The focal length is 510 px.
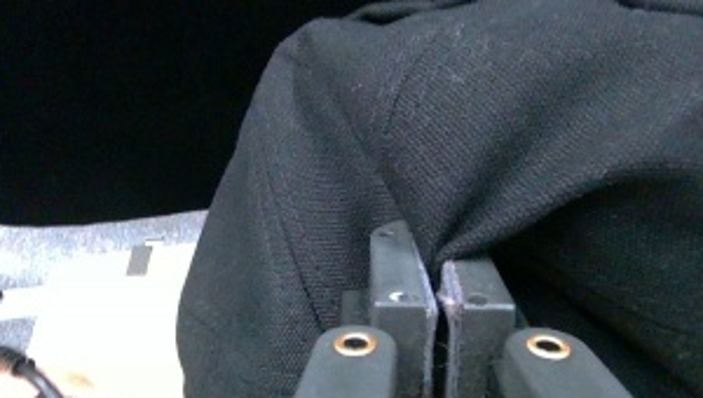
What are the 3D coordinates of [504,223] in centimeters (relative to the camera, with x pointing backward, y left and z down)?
(-8.8, -2.7, 0.4)

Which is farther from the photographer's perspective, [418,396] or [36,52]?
[36,52]

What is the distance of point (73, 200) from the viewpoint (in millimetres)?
1220

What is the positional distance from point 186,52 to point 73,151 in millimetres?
346

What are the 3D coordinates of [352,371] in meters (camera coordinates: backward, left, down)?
(-0.064, 0.000, 0.022)

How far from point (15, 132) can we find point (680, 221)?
1.25 meters

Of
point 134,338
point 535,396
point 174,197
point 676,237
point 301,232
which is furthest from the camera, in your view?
point 174,197

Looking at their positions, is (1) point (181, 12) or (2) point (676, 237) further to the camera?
(1) point (181, 12)

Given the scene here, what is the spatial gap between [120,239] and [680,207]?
145.7 cm

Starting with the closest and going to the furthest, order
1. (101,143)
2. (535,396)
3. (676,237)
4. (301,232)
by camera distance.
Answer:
(535,396) < (676,237) < (301,232) < (101,143)

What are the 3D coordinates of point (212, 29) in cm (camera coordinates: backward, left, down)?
(-102.2, 27.1, -33.1)

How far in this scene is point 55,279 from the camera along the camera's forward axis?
1.697ft

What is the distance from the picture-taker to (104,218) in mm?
1263

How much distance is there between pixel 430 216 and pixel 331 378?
3.7 cm

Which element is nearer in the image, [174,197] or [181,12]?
[181,12]

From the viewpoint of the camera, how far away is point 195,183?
124.9 cm

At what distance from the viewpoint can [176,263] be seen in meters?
0.54

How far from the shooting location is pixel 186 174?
122.3cm

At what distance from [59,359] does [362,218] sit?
1.468ft

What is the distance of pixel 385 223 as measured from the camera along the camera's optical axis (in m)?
0.11

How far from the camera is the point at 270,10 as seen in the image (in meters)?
1.02

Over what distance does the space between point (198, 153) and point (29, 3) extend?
41.5 centimetres

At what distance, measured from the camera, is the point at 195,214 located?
1.41 m
